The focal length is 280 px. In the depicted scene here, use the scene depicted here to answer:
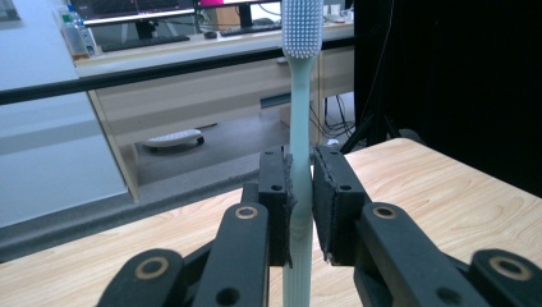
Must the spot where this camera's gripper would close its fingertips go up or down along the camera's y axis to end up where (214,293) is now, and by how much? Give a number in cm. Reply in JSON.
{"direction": "down", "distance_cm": 1.7}

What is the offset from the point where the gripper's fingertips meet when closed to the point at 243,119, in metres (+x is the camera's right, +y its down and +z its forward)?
(-0.236, -0.286, 2.154)

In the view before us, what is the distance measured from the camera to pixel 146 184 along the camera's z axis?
1.55m

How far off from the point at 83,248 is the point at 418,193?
0.51 meters

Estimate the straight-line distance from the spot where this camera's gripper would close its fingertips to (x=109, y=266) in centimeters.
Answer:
36.3

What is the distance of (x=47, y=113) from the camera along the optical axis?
3.737ft

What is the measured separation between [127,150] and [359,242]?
66.96 inches

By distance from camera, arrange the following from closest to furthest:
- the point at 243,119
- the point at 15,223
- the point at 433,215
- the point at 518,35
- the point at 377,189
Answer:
the point at 433,215
the point at 377,189
the point at 518,35
the point at 15,223
the point at 243,119

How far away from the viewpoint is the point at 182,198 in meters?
1.41

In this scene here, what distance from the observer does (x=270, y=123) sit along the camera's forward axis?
2159 mm

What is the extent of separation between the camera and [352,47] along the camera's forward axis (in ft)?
5.04

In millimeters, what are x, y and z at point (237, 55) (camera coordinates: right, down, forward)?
(-133, -382, 1079)

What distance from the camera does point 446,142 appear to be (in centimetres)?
133.9

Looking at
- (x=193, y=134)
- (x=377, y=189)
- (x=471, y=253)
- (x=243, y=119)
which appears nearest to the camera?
(x=471, y=253)

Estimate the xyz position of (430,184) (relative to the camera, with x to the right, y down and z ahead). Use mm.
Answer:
(258, 51, 449)

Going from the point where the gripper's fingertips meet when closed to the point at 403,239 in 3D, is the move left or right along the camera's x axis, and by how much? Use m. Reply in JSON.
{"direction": "right", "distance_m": 0.020}

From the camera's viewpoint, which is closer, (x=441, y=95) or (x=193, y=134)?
(x=441, y=95)

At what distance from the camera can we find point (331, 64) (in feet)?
5.04

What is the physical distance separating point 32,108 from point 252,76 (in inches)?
37.35

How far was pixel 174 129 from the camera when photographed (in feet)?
4.64

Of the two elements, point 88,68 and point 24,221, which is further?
point 24,221

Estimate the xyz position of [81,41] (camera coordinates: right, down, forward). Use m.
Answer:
(-0.784, -0.462, 1.134)

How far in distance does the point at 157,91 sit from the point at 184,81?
13.2 centimetres

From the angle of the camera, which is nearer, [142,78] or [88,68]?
[142,78]

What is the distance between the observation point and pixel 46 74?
41.26 inches

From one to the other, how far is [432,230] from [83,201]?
1.50 metres

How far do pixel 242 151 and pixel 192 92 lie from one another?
56.1 cm
